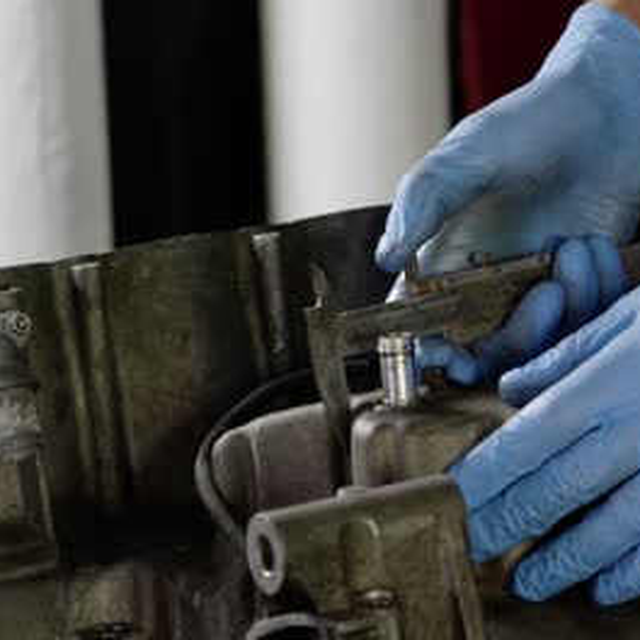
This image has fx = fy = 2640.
Need to know how long the metal cylinder seen at column 398, row 369 is before moving on. Measure in cm. Number only.
2.9

Tell me how far into the scene the metal tool sits, measured from the camera. Measure in cm. Number only.
113.1

Measure the straight-line distance from the metal tool seen at column 500, row 296 to the metal cylinder seen at column 398, row 369. Measure in cm. Number only.
7.9

